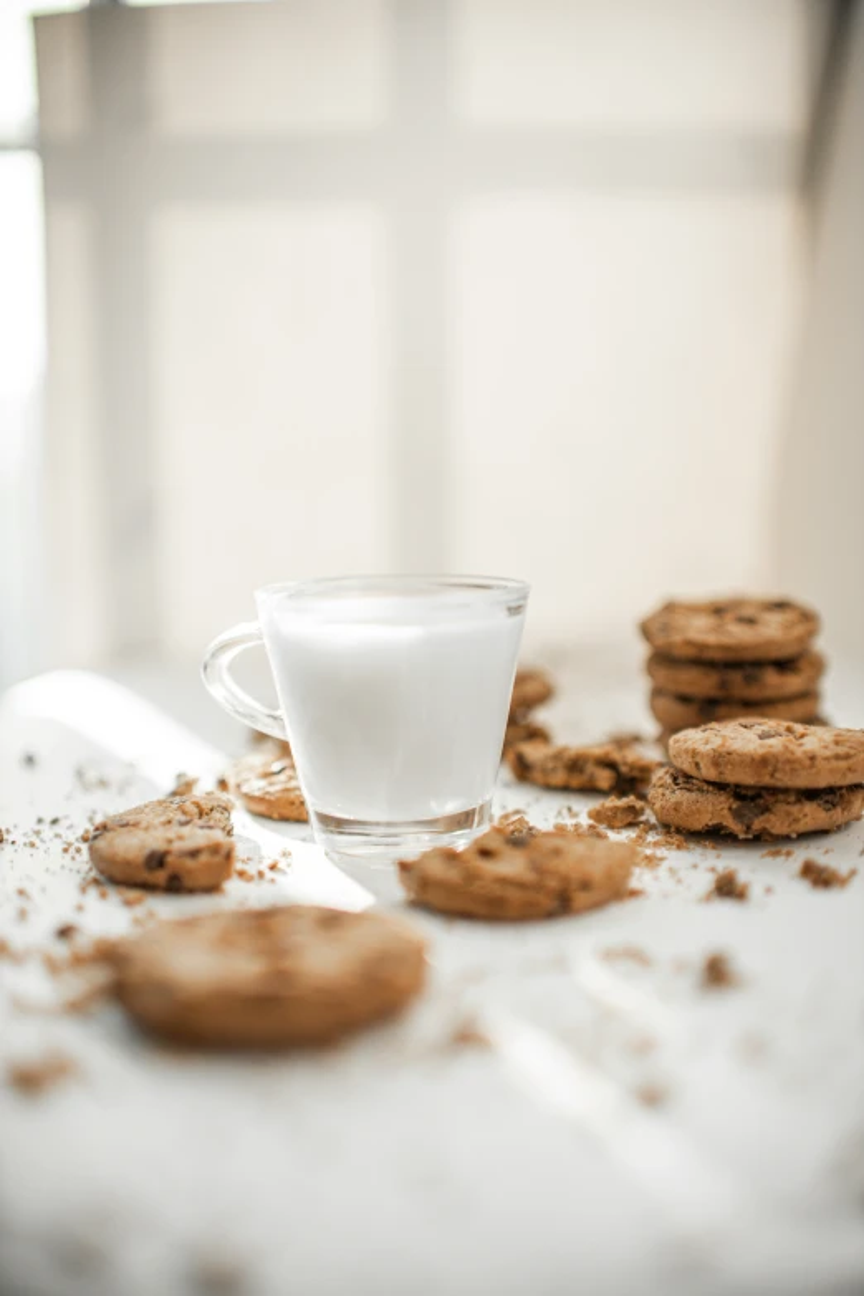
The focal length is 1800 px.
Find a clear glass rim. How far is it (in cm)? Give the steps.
Position in the image: (408, 586)
Edge pixels: (262, 586), (530, 586)
Span in the image = 530 - 262 = 268 px
Physical span ~ 8.5 cm
Depth = focal length * physical span / span in the image = 1800 * 8.5 / 268 = 57.1 cm
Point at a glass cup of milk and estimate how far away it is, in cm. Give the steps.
Position in the image: (386, 702)
Edge pixels: (320, 580), (462, 844)
Span in the image = sqrt((462 - 320)**2 + (844 - 580)**2) = 300 px
Physical span ~ 8.6 cm
Depth = focal length * physical span / span in the image = 1800 * 8.6 / 300 = 51.6 cm
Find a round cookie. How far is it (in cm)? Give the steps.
Position in the image: (270, 975)
Edge pixels: (118, 985), (422, 965)
Span in the image = sqrt((422 - 118)**2 + (985 - 965)**2) = 305 px
Physical span ~ 7.0 cm
Depth = focal length * physical span / span in the image = 1800 * 7.0 / 305 = 41.3 cm
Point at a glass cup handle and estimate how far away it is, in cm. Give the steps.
Position in the image: (230, 686)
Edge pixels: (220, 634), (273, 737)
Span in the image = sqrt((273 - 220)**2 + (737 - 634)**2) = 116 px
Physical span ~ 3.6 cm
Depth = focal length * physical span / span in the image = 1800 * 3.6 / 116 = 55.9 cm
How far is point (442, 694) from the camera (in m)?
0.513
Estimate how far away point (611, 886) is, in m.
0.487
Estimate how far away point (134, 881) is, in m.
0.510
